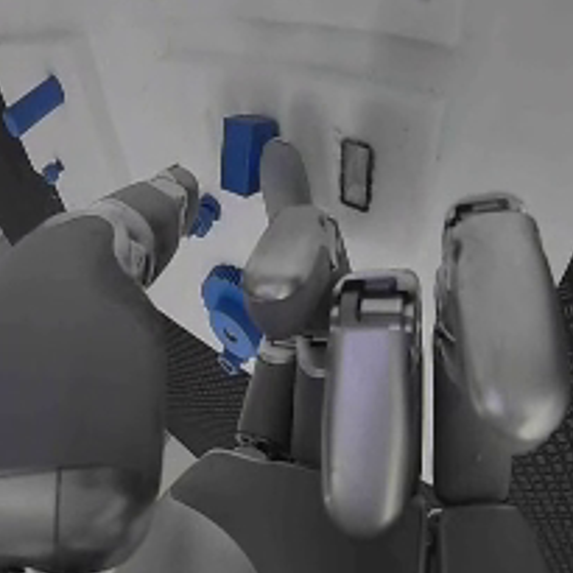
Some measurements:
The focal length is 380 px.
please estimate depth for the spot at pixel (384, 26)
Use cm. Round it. 9 centimetres, roughly.
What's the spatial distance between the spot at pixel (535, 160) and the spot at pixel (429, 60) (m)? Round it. approx 0.04 metres
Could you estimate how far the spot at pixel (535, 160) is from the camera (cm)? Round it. About 10 centimetres.
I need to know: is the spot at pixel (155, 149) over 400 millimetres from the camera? Nope.
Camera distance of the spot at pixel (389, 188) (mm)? 126 millimetres.
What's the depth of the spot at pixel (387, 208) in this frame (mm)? Close to 132 millimetres.
